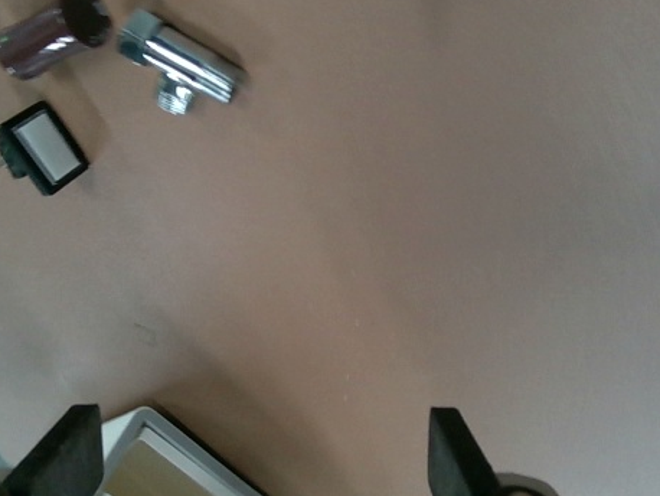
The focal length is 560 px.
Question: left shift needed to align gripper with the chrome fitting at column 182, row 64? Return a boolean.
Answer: true

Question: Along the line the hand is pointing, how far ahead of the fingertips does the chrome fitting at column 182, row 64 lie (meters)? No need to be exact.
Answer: around 0.11 meters

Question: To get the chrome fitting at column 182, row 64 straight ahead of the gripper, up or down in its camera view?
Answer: up

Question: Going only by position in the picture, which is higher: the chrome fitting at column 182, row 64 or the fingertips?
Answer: the chrome fitting at column 182, row 64

